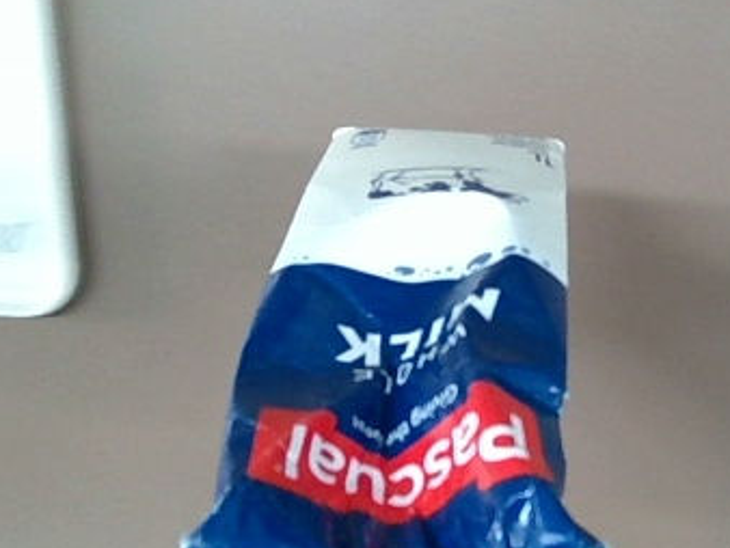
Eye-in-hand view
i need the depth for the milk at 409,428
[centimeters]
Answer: 12.0cm
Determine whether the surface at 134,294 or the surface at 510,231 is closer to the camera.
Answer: The surface at 510,231
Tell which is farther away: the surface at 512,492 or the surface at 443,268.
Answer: The surface at 443,268
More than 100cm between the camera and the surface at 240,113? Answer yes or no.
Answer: No
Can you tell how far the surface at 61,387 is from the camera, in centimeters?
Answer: 55.0cm
